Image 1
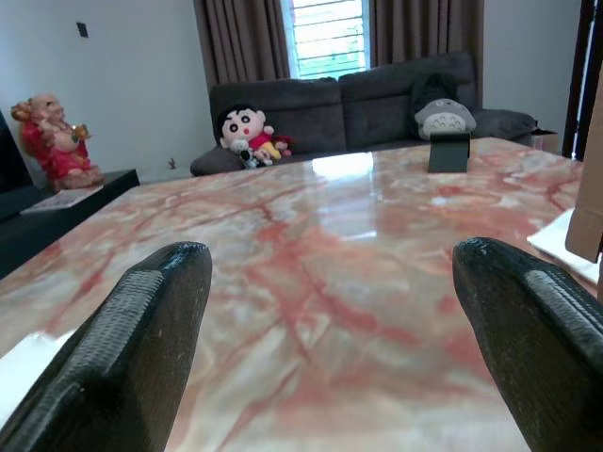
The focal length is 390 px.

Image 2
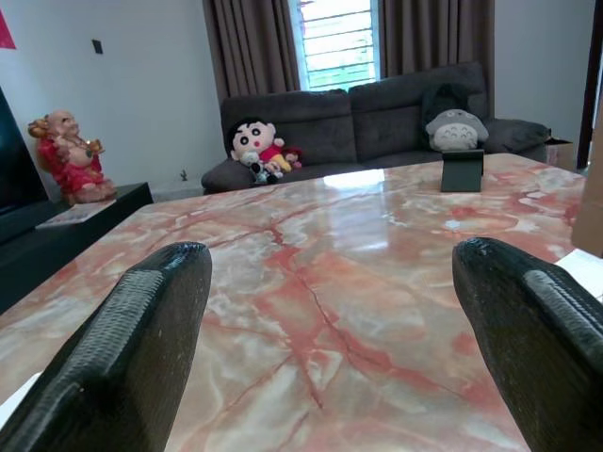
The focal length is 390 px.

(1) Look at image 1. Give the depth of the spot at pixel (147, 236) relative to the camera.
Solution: approximately 0.578 m
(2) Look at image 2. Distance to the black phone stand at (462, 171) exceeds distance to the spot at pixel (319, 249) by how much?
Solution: approximately 0.153 m
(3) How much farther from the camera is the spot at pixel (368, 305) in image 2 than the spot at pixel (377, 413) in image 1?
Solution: 0.147 m
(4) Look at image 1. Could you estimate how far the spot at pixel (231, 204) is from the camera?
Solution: approximately 0.663 m
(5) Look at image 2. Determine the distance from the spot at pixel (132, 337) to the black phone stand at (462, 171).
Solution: approximately 0.696 m
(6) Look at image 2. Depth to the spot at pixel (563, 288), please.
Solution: approximately 0.067 m
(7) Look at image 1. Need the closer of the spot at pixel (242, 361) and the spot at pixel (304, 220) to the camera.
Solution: the spot at pixel (242, 361)
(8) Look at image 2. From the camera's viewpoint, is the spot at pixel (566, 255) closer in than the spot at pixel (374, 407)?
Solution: no
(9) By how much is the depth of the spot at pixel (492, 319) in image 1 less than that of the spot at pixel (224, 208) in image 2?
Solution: 0.703 m
